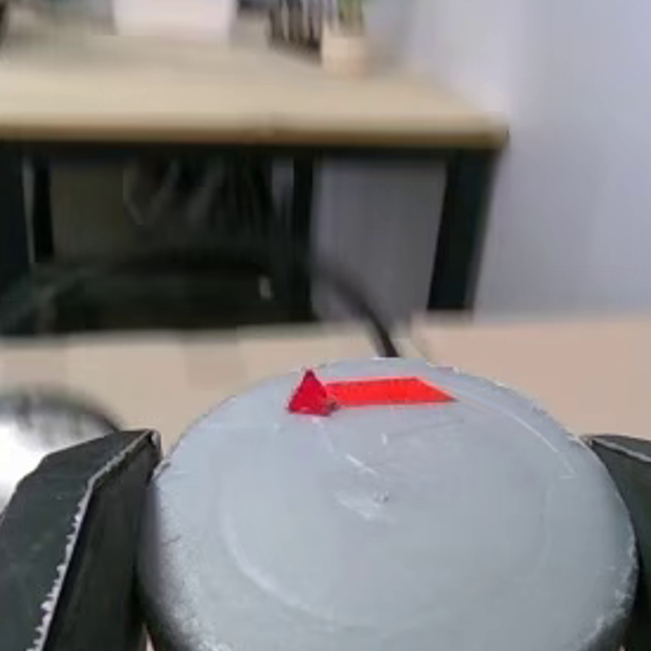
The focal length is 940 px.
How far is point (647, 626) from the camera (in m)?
0.086
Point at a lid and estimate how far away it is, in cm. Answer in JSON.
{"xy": [384, 569], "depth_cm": 8.4}
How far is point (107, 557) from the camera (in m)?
0.078
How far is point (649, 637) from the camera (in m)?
0.086
